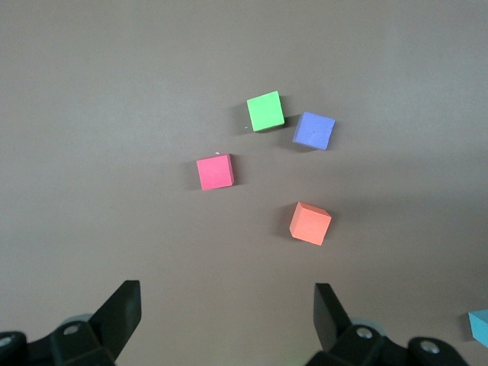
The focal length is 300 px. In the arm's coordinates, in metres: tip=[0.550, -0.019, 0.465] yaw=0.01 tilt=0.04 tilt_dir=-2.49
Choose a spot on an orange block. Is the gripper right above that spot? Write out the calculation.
Orange block: pixel (311, 223)
Going straight down, the gripper lands at: (249, 190)
Error right in the picture ≈ 0.121 m
Error up in the picture ≈ -0.060 m
Picture right, in the arm's axes = (cos(yaw), sin(yaw)) = (cos(0.01), sin(0.01)) = (1.000, 0.010)
Picture up, in the arm's axes = (-sin(yaw), cos(yaw)) = (-0.010, 1.000)
Move = error right × picture right + error up × picture up = 0.121 × (1.000, 0.010) + (-0.060) × (-0.010, 1.000) = (0.122, -0.059) m
New position = tip + move = (0.550, -0.019) + (0.122, -0.059) = (0.672, -0.078) m
Distance to move = √(0.122² + (-0.059)²) = 0.136 m
Lined up (within 0.02 m)? 0.136 ≥ 0.02, so no
